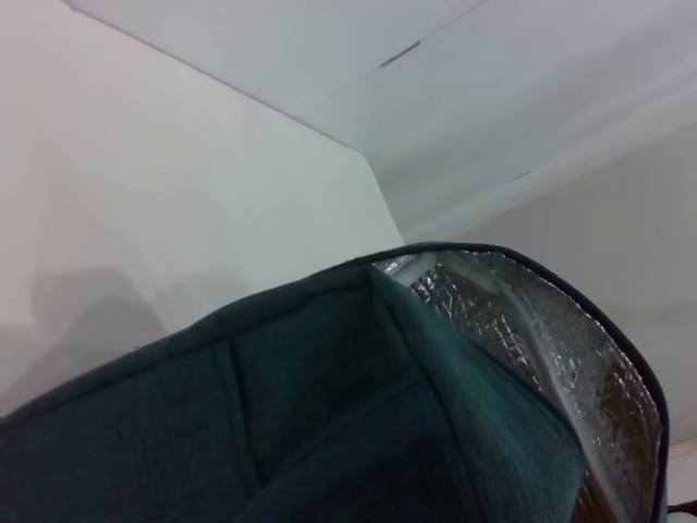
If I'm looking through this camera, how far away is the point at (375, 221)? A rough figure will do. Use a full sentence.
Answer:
The camera sees the point at (375, 221) at a depth of 79 cm.
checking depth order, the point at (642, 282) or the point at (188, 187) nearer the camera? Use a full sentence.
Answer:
Comparing the point at (642, 282) and the point at (188, 187), the smaller distance from the camera belongs to the point at (188, 187).
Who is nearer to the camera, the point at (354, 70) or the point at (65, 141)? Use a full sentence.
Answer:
Checking the point at (354, 70) against the point at (65, 141), the one with less depth is the point at (65, 141).
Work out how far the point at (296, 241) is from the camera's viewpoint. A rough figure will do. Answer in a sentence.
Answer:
The camera's distance to the point at (296, 241) comes out to 56 cm.
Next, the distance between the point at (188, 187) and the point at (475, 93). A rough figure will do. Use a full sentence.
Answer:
Measured in 3D, the distance from the point at (188, 187) to the point at (475, 93) is 45 cm.
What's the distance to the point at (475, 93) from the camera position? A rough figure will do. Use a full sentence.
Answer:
Seen from the camera, the point at (475, 93) lies at a depth of 78 cm.
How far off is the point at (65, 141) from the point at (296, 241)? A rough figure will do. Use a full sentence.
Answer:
The actual distance between the point at (296, 241) and the point at (65, 141) is close to 24 cm.
